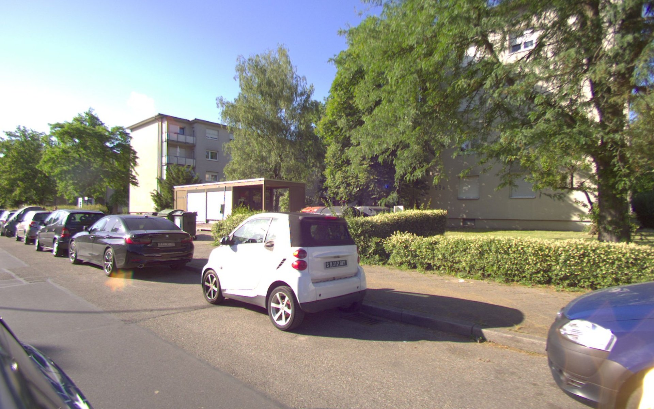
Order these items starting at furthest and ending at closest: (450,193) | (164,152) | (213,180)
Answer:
(213,180)
(164,152)
(450,193)

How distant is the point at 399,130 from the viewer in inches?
364

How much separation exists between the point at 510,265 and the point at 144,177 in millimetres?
43867

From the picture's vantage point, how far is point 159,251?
7.90 m

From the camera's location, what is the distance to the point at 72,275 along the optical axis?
8249mm

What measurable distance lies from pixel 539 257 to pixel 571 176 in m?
12.2

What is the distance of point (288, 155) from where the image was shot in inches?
1100

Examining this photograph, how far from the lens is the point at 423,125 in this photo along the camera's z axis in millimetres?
8469

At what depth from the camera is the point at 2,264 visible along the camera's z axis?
9.83m

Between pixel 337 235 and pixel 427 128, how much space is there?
469 centimetres

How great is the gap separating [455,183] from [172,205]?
21.5 metres

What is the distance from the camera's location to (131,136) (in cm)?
4512

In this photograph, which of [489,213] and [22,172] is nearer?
[489,213]

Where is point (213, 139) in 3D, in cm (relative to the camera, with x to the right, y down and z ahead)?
(-1395, -798, 4359)

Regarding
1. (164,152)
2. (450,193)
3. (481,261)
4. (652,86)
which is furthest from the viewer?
(164,152)

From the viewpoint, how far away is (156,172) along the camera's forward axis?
39971mm

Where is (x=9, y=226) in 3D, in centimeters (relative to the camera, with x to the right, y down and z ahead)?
(-1709, 125, 1856)

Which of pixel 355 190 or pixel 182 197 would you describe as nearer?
pixel 355 190

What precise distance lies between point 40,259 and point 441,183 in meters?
20.8

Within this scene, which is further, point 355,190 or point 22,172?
point 22,172

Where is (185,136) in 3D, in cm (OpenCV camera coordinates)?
(-1690, -802, 4205)

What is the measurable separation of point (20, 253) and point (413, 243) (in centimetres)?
1383

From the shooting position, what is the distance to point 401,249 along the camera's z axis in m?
8.46
